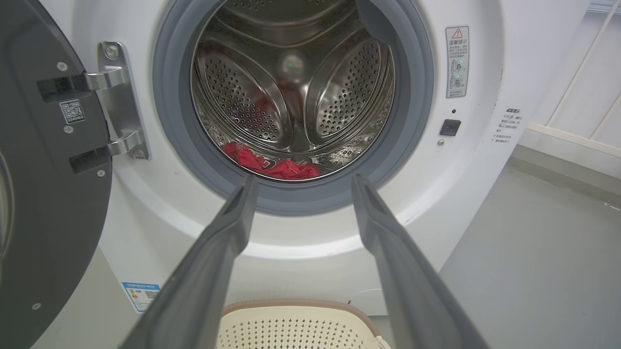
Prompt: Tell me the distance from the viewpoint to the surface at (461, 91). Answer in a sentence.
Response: The distance between the camera and the surface at (461, 91) comes out to 29.7 cm.

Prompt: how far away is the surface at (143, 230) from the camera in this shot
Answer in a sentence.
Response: From the lens, the surface at (143, 230) is about 36.5 cm away.

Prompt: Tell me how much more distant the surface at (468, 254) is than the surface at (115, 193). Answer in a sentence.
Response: The additional distance from the camera to the surface at (468, 254), beyond the surface at (115, 193), is 44.0 cm.

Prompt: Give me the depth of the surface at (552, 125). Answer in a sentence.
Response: The surface at (552, 125) lies at roughly 137.5 cm from the camera.

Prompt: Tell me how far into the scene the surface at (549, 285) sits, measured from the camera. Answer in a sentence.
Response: The photo places the surface at (549, 285) at a depth of 68.3 cm.

